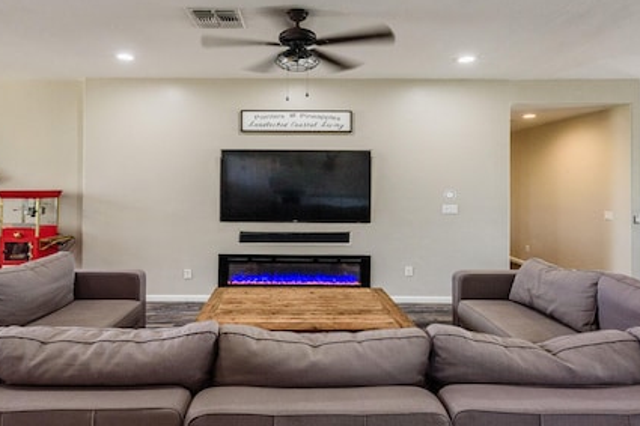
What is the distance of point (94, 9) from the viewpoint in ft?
8.26

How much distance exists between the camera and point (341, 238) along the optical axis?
15.2 ft

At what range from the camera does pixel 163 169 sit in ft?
14.6

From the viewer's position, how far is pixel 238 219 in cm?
454

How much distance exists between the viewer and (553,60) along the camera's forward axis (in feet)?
12.8

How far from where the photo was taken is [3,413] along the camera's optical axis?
1.05 m

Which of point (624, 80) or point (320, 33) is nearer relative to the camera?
point (320, 33)

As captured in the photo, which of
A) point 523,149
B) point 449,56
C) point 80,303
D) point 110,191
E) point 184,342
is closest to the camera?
point 184,342

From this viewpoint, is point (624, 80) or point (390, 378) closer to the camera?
point (390, 378)

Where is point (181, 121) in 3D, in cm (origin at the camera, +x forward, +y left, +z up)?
(442, 163, 108)

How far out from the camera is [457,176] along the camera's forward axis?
470cm

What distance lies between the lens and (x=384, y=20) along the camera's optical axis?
2806 mm

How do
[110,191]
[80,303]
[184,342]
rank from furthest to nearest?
[110,191] → [80,303] → [184,342]

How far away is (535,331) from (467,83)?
303cm

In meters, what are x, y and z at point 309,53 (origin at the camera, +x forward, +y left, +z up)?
(2.68, 0.08, 1.12)

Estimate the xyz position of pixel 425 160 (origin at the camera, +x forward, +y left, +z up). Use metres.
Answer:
(4.67, -1.21, 0.63)

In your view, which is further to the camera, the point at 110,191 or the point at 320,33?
the point at 110,191

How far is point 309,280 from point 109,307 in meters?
2.28

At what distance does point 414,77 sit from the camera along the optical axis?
14.8 ft

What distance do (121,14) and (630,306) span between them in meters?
3.69

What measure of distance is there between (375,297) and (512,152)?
5.30m

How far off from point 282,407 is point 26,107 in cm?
503

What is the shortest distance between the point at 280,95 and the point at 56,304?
304 centimetres
